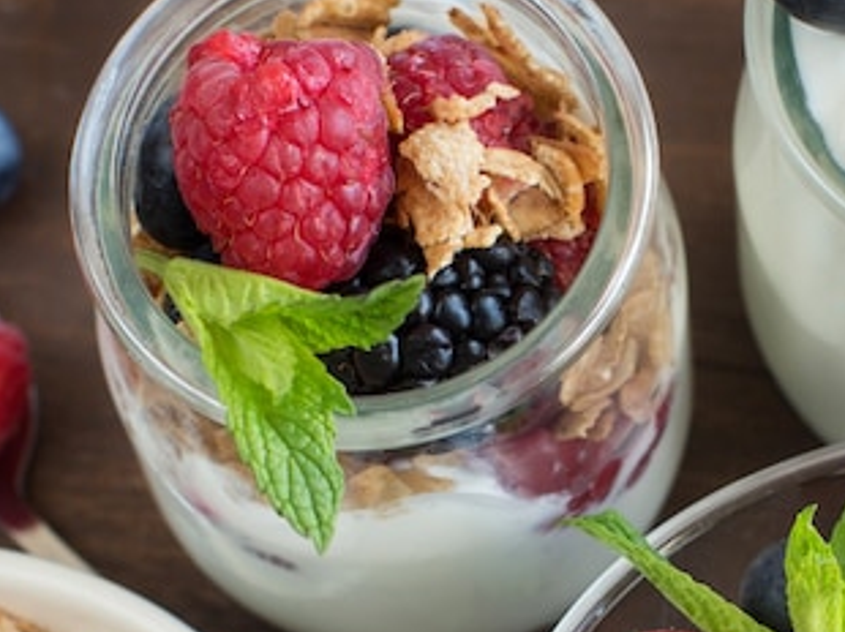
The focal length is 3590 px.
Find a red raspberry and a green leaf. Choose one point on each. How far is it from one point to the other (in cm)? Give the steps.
Red raspberry: at (284, 153), depth ≈ 33.4 cm
Green leaf: at (282, 374), depth ≈ 33.3 cm
Gap in the image plane ≈ 2.1 cm
Depth gap = 33.4 - 33.3 = 0.1 cm
Total distance = sqrt(gap in the image plane^2 + depth gap^2) = sqrt(2.1^2 + 0.1^2) = 2.1 cm
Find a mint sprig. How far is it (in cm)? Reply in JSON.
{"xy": [810, 578], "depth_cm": 32.8}
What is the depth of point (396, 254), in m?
0.345
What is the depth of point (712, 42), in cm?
42.5
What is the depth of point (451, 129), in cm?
34.4
